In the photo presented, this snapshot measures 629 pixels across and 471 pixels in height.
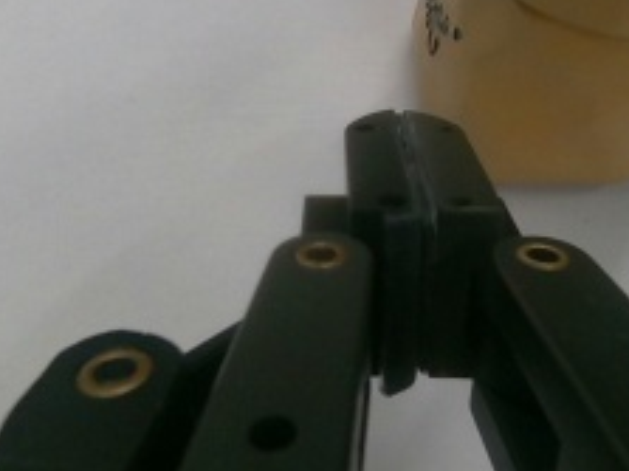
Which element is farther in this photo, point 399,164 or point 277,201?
point 277,201

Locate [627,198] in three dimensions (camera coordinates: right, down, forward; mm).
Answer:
(83, -10, 157)

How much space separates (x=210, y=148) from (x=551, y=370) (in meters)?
0.12

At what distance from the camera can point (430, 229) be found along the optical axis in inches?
3.39

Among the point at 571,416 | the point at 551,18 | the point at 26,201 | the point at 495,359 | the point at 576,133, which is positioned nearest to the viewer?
the point at 571,416

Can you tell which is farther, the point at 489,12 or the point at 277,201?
the point at 277,201

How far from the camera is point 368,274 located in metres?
0.08

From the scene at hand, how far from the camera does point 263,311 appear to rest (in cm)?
7.1

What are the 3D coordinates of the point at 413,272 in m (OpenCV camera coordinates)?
(0.014, 0.005, 0.088)

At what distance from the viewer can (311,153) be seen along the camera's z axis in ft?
0.53

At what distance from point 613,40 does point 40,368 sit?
131 millimetres

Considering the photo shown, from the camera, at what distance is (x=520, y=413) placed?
0.258 ft

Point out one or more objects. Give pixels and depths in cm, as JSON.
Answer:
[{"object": "tan cup", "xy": [619, 23], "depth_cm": 10.1}]

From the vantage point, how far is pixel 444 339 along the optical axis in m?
0.09

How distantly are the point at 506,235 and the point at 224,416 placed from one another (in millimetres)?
50

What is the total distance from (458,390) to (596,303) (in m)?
0.07

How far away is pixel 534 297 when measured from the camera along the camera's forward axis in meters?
0.07

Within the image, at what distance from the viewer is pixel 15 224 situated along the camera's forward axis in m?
0.15
